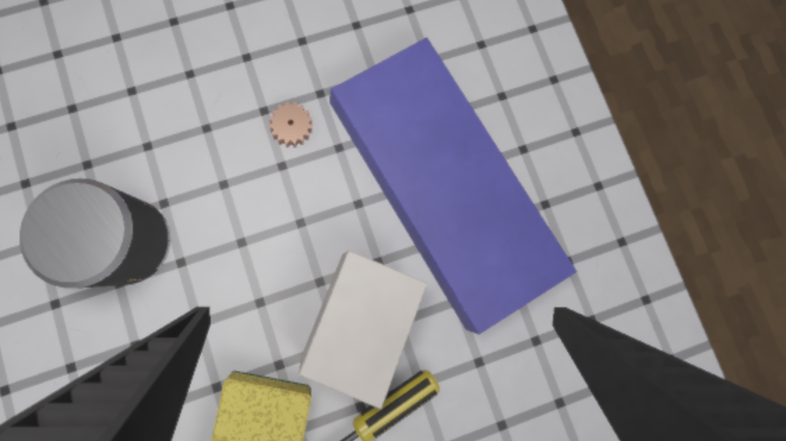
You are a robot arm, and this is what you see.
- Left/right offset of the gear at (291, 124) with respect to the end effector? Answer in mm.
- Looks like 49 mm to the left.
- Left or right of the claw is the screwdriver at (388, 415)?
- Right.
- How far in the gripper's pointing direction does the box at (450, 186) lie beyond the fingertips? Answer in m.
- 0.333 m along the approach axis.
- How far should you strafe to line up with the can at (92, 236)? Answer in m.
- Probably 0.171 m to the left.
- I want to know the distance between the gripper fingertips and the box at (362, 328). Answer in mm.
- 286 mm in a straight line.
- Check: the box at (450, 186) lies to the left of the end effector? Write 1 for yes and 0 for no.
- 0
